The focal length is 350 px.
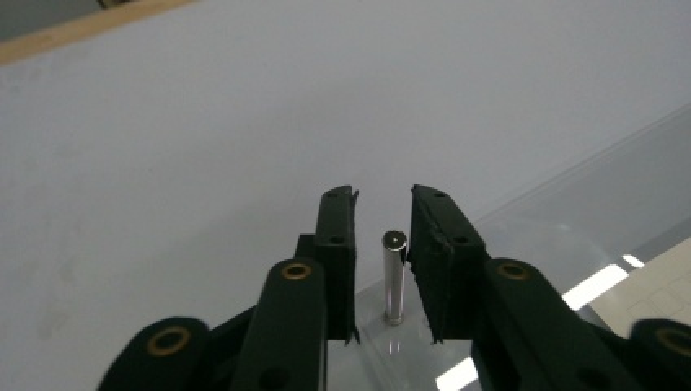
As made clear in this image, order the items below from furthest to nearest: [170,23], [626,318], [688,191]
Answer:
1. [170,23]
2. [688,191]
3. [626,318]

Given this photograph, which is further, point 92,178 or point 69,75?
point 69,75

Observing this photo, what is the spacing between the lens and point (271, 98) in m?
0.20

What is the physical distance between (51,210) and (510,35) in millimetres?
272

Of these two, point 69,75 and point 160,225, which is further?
point 69,75

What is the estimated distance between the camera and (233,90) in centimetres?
20.4

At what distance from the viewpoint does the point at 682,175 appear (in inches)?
6.54

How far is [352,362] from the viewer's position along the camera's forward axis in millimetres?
119

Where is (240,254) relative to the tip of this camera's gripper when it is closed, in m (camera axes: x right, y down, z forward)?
(-0.057, 0.020, 0.044)

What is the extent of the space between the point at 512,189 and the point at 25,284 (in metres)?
0.22

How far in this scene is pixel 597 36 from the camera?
0.697 feet

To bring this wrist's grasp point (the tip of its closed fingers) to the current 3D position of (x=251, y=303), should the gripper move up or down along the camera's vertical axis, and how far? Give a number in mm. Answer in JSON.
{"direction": "down", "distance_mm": 39}

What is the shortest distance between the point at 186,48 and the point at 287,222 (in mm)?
142

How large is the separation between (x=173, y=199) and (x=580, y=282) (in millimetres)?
186

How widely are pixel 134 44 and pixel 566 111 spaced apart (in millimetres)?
263

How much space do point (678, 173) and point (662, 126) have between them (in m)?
0.03

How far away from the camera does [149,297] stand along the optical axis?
0.15 m

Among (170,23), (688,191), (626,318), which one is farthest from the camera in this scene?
(170,23)

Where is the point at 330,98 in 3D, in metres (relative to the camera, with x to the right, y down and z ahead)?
(-0.008, -0.054, 0.198)

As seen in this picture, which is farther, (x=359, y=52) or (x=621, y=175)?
(x=359, y=52)

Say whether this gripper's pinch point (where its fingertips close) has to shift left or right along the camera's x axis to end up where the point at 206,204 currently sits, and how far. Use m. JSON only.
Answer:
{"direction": "left", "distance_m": 0.077}

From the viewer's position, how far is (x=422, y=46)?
0.21 metres

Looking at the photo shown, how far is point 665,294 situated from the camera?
142mm

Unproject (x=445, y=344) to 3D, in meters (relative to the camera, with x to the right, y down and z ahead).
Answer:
(0.035, 0.051, 0.121)

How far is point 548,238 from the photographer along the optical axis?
0.507 ft

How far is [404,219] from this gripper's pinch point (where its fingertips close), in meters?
0.05

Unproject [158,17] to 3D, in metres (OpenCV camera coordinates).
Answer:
(-0.127, -0.122, 0.239)
